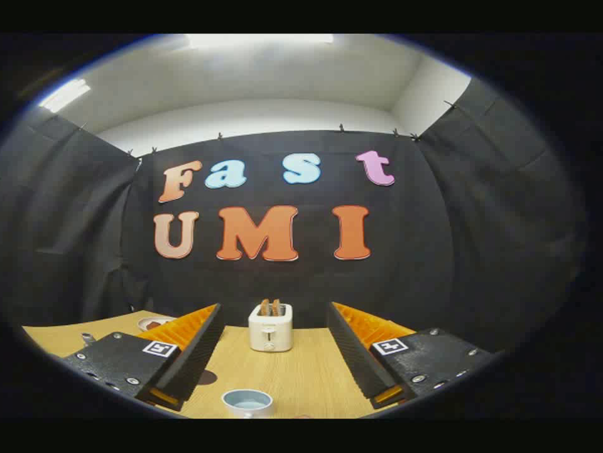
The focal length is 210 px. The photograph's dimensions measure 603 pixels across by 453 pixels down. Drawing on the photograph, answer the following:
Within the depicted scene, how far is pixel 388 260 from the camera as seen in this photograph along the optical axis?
87.7cm

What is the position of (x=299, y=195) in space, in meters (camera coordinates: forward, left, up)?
(0.943, 0.005, 0.161)

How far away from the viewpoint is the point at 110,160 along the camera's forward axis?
84.7 cm

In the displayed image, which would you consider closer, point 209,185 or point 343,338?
point 343,338

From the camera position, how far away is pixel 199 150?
105.0 centimetres

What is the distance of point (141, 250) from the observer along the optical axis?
927 mm

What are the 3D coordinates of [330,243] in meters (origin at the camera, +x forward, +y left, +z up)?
(0.892, -0.126, -0.082)

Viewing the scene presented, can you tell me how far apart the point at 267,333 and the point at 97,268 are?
43.72 inches

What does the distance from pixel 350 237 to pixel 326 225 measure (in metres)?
0.123

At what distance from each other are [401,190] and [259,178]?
0.711 meters

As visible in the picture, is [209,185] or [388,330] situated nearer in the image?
[388,330]

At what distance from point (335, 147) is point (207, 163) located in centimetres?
70.5

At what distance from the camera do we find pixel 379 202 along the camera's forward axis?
36.76 inches

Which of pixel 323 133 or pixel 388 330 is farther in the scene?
pixel 323 133

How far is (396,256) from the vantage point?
881 millimetres

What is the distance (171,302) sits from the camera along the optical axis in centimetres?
87.2

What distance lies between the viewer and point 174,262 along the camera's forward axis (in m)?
0.914
